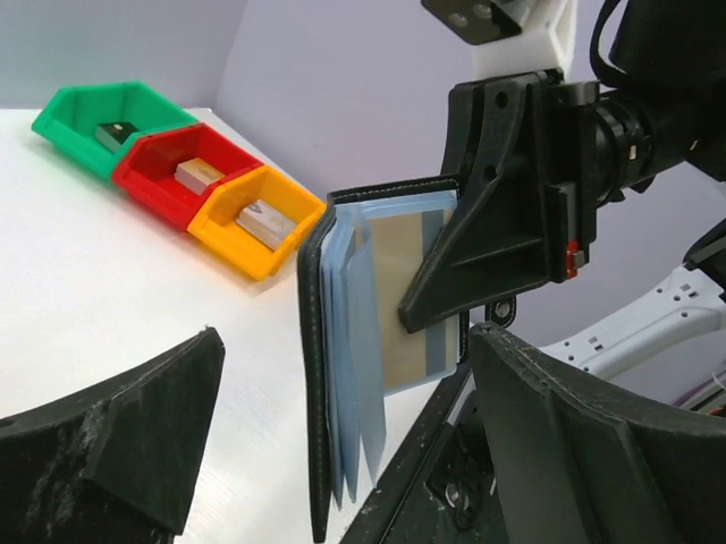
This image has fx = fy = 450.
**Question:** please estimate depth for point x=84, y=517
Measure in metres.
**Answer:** That's 0.070 m.

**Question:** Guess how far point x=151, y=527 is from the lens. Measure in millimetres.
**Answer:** Roughly 89 mm from the viewpoint.

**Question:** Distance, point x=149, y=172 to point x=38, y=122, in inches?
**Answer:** Roughly 5.6 in.

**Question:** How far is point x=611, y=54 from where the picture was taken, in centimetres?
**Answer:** The depth is 23.1 cm.

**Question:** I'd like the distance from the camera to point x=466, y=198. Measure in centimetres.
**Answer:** Around 20.6 cm.

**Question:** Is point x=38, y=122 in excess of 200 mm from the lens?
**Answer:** yes

